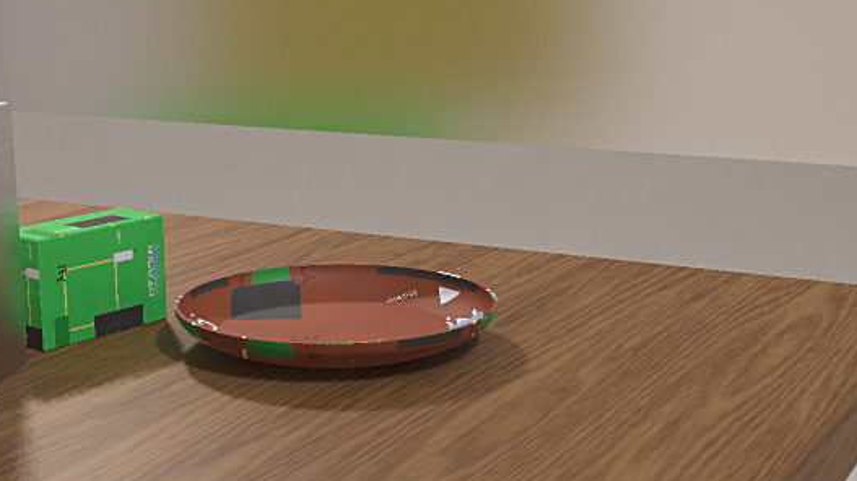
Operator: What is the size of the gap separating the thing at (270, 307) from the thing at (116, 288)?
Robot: 0.017 metres
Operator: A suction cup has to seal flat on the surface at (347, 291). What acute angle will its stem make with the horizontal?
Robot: 62°
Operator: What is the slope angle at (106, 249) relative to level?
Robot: 90°
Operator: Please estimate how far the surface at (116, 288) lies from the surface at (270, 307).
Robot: 0.071 metres
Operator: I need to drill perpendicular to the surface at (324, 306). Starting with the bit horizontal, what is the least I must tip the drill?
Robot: 88°
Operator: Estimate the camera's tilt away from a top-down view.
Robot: 78°
